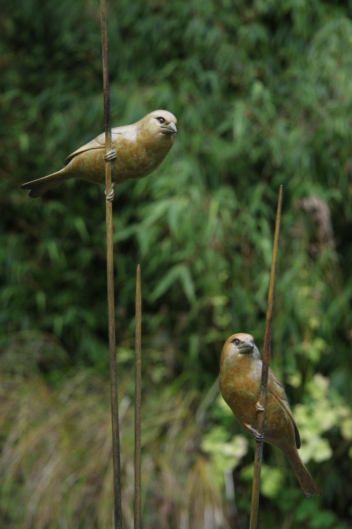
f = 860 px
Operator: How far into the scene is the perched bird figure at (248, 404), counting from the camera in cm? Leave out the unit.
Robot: 69.4
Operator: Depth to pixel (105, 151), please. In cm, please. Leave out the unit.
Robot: 71.7
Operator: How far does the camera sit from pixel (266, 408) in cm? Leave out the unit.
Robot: 69.1
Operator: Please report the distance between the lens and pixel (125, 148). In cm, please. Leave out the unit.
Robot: 71.7
